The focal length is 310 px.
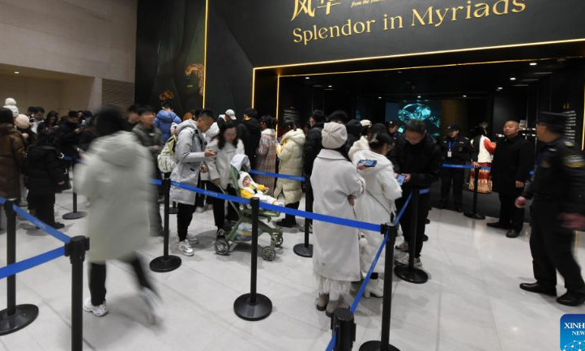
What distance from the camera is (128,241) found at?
2.08m

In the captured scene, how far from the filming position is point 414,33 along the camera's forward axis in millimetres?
5428

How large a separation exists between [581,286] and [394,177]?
1.94 m

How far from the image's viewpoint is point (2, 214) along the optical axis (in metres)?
4.12

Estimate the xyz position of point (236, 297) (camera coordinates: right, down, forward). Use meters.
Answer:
(-0.50, 1.08, 2.75)

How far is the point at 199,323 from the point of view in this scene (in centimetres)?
237

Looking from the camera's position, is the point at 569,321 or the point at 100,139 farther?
the point at 569,321

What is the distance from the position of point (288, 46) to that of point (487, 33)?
3.72 m

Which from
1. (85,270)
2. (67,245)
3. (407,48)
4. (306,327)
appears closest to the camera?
(67,245)

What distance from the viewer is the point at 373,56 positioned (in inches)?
229

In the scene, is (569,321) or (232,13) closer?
(569,321)

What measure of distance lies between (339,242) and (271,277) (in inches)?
43.2

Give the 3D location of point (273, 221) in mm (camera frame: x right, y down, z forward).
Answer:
(-307, 737, 4957)

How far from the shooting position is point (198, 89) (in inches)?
402

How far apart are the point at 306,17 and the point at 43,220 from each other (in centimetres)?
588

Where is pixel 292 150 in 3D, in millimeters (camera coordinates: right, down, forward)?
(-8, -395, 4815)

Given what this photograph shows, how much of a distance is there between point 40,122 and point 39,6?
5.48 meters

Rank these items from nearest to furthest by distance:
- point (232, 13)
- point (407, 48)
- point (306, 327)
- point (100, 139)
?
point (100, 139)
point (306, 327)
point (407, 48)
point (232, 13)

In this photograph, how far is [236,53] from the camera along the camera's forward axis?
744 centimetres

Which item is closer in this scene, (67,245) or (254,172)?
(67,245)

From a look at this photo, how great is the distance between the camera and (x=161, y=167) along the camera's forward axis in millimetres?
3687

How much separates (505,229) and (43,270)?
6.12 metres

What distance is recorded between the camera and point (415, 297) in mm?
2872
